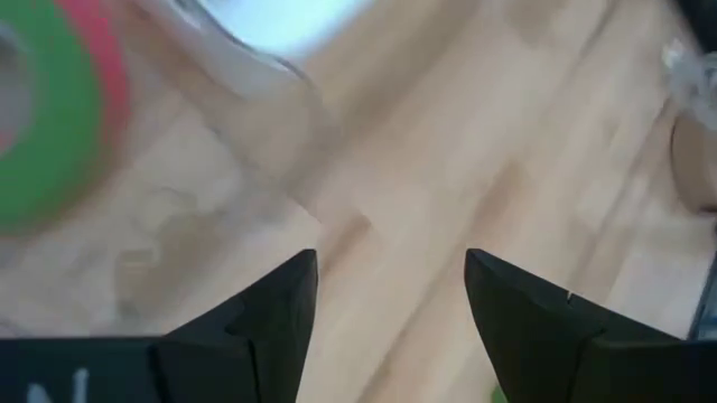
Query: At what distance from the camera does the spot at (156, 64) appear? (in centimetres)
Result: 20.7cm
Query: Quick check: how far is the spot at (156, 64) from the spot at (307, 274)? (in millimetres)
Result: 187mm
